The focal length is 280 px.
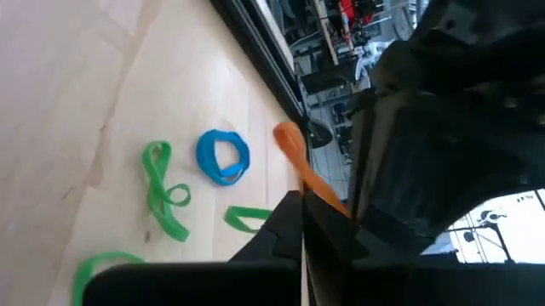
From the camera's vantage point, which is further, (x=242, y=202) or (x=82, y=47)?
(x=242, y=202)

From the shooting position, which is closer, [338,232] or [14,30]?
[338,232]

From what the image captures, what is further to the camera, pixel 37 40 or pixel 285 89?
pixel 285 89

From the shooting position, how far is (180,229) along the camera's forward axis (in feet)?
0.481

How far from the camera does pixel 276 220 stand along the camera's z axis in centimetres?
7.7

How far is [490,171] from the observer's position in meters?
0.091

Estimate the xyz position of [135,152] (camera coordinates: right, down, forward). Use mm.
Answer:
(-72, -1, 142)

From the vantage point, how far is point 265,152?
313mm

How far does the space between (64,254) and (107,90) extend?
2.98 inches

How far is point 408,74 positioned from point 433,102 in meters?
0.022

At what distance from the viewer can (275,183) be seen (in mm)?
321

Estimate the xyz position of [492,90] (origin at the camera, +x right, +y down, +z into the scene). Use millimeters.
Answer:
(66, -19, 82)

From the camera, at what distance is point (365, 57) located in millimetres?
3298

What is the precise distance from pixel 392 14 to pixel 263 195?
434.0 centimetres

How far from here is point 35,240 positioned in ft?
0.308

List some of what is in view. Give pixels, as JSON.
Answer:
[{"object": "orange rubber band", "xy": [293, 153]}]

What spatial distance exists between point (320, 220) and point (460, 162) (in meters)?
0.055

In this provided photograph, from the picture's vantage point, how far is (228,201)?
217 millimetres
